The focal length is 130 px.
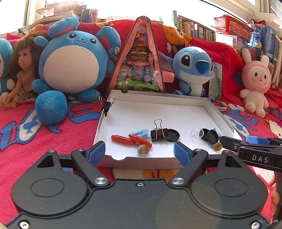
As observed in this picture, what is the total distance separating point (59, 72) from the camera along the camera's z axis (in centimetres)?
26.7

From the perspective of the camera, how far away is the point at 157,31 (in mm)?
402

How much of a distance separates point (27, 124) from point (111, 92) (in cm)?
24.2

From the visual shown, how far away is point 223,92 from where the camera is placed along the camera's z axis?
1.603 ft

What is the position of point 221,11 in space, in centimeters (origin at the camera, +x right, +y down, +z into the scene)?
(47.3, -57.6, 48.5)

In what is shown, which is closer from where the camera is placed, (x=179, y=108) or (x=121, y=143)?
(x=121, y=143)

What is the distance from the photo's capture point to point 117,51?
34.4 cm

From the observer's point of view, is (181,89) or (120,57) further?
(181,89)

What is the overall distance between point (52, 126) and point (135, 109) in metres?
0.21

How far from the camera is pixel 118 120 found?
0.29 meters

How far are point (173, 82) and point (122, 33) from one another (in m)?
0.23

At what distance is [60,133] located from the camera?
0.750ft

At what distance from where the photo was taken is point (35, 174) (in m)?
0.05

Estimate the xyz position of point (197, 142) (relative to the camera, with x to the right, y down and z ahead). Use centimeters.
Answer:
(12.5, 6.9, 26.1)

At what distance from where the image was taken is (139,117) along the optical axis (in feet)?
1.03

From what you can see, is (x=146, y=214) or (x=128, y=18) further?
(x=128, y=18)

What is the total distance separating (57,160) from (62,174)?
0.96 inches
